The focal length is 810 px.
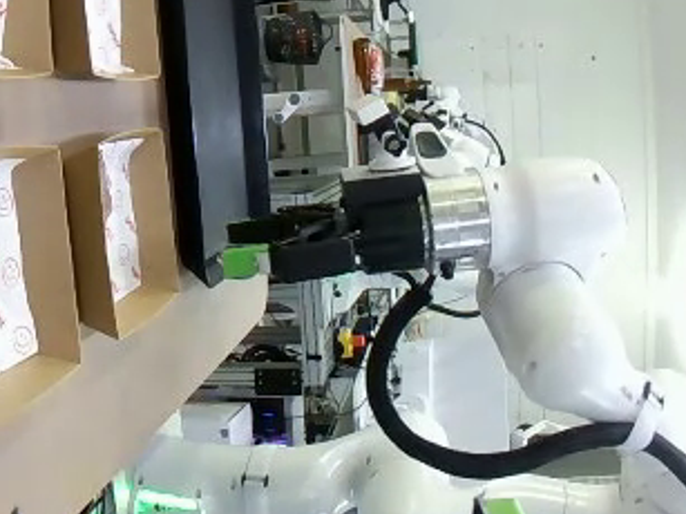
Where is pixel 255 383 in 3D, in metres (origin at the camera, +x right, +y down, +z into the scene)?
(-0.289, 0.426, 2.693)

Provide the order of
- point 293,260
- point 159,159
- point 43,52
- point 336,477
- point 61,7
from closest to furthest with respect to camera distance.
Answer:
point 43,52, point 61,7, point 293,260, point 159,159, point 336,477

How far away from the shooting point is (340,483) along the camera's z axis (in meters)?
0.98

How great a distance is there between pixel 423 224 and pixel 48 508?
353 mm

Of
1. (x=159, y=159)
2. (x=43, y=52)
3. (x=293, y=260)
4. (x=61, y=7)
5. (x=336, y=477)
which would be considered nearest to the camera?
(x=43, y=52)

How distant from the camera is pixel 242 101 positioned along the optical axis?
3.236ft

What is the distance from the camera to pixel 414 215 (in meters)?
0.64

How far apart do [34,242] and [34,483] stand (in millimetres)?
157

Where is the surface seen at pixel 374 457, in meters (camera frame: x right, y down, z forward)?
(0.042, 0.249, 0.992)

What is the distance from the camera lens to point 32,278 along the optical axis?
48.6cm

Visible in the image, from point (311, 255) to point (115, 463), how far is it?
0.23 m

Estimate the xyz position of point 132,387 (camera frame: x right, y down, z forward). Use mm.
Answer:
(-171, 108, 644)

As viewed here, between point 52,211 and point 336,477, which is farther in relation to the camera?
point 336,477

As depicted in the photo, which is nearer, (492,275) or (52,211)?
(52,211)

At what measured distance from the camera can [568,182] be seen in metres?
0.66

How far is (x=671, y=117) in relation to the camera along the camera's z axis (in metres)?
4.27

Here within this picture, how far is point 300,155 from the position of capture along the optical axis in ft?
8.84

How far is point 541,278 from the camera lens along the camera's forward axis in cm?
67.6

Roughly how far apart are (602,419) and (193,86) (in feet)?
1.69

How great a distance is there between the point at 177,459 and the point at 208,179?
0.38 meters

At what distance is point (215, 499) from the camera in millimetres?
970

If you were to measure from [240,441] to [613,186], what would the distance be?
198.5 cm
